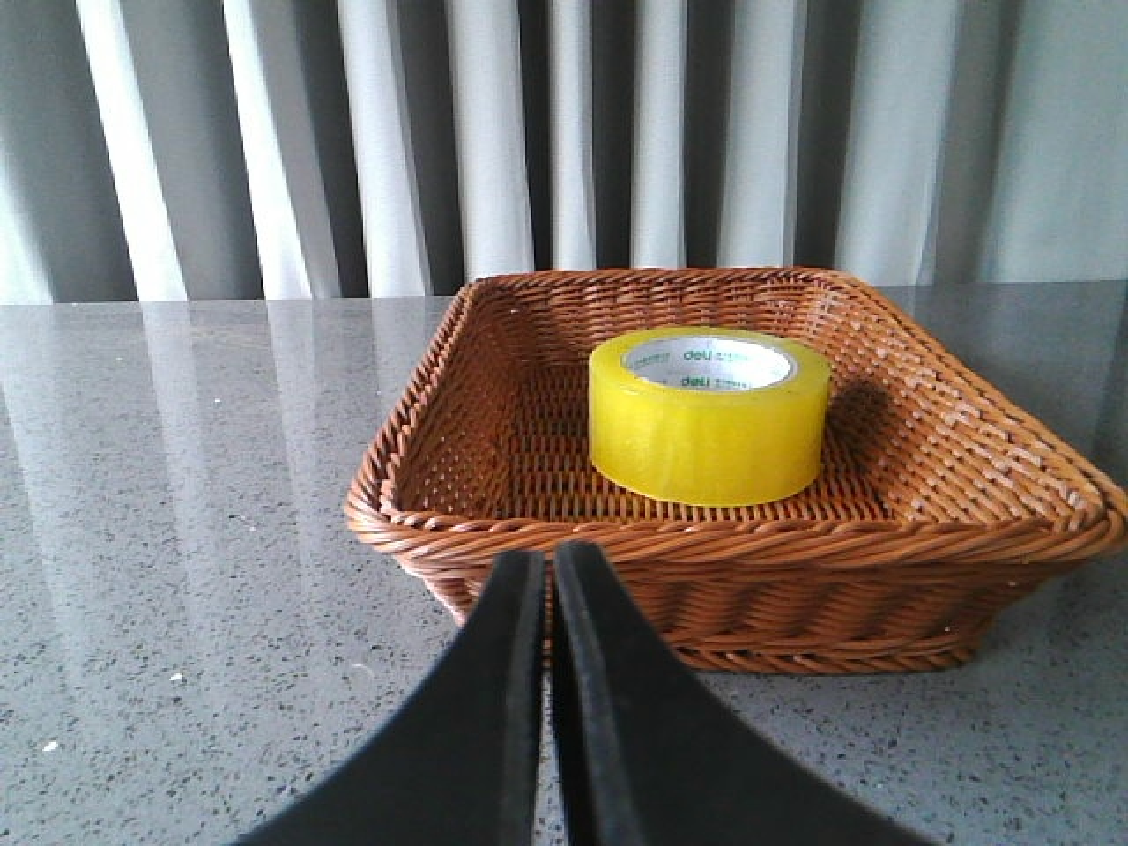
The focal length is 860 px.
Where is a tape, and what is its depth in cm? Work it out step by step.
Location: (707, 415)
Edge pixels: (589, 415), (823, 415)
Size in the image = 823 - 589 = 234 px
Actual size ~ 10.5 cm
Depth = focal length * actual size / size in the image = 860 * 10.5 / 234 = 38.6 cm
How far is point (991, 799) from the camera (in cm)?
24.7
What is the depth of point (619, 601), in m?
0.093
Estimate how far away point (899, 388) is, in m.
0.410
